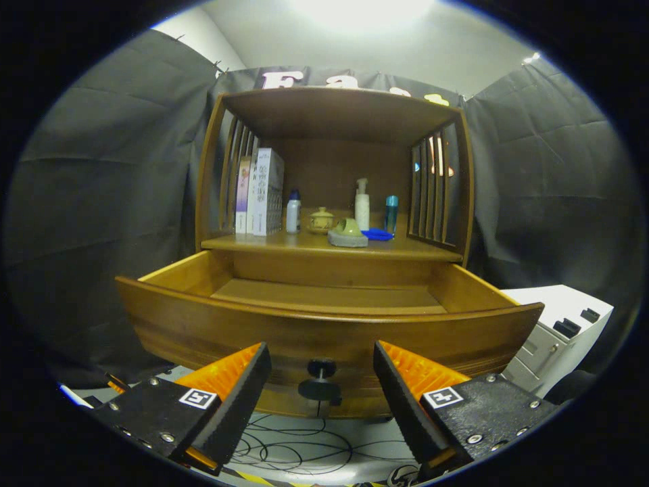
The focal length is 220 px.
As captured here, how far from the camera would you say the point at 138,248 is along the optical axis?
67.2 cm

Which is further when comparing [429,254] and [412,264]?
[412,264]

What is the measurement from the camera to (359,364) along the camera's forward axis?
0.155 metres

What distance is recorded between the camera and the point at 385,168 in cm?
69.7

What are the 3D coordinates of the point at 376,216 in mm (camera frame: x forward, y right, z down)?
(721, 172, -103)

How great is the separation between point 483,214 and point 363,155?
0.824 metres

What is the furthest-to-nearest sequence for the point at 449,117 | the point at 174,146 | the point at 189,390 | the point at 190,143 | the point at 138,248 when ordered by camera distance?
1. the point at 190,143
2. the point at 174,146
3. the point at 138,248
4. the point at 449,117
5. the point at 189,390

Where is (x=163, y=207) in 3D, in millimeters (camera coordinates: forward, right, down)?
(789, -715, -192)

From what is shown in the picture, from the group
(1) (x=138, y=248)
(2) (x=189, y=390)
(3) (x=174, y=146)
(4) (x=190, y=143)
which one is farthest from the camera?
(4) (x=190, y=143)

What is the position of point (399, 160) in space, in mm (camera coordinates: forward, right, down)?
(692, 260, -333)

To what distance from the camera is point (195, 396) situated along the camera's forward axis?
0.188 ft

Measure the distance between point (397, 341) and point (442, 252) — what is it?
0.325 m

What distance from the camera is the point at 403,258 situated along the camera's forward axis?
0.380 m

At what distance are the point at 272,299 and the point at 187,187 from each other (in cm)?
85.7

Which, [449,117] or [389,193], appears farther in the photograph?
[389,193]

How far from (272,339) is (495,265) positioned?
1.196 m

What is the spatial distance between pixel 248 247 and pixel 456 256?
0.402 metres

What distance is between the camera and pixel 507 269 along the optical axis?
2.680ft

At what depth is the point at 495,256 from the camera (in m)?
0.908

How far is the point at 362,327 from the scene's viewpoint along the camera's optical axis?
15.1cm

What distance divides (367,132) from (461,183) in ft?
1.140

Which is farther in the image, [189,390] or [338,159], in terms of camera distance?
[338,159]

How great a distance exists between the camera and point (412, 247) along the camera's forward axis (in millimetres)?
457
